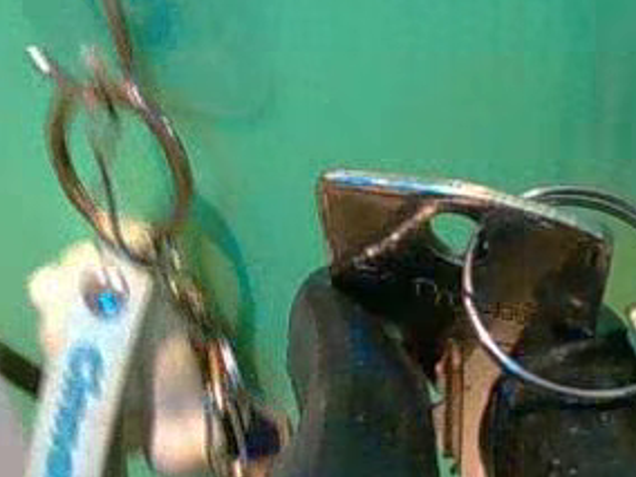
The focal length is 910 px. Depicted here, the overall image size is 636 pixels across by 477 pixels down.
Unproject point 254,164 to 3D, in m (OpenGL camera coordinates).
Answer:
(-0.010, 0.012, -0.151)

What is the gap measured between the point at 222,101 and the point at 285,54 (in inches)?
0.68

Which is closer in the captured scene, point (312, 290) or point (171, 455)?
point (312, 290)

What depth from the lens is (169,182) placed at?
0.16 metres

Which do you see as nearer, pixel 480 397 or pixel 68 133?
pixel 480 397

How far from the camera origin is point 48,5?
161 mm

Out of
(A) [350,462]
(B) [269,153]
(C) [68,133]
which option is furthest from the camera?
(C) [68,133]

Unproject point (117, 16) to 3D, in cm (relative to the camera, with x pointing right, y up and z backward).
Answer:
(-3.2, 3.5, -14.9)

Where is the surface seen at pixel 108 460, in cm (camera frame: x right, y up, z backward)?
(-3.6, -3.8, -15.6)

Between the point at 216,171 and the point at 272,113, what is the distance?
0.02 meters

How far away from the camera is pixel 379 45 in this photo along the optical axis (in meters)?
0.12

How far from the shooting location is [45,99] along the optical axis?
17.5 centimetres

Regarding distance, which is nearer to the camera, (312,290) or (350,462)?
(350,462)

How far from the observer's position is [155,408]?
6.35 inches

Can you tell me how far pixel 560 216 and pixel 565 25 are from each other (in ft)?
0.10

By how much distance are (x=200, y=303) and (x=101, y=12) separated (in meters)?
0.05

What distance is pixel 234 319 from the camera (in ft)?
0.58

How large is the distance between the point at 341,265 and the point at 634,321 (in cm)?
3.1

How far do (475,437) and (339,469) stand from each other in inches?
1.34

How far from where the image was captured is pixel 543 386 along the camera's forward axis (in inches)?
3.05

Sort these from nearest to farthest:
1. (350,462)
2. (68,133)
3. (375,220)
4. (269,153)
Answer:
1. (350,462)
2. (375,220)
3. (269,153)
4. (68,133)

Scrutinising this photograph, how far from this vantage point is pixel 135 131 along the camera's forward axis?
15.7 centimetres

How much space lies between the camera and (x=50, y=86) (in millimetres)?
172
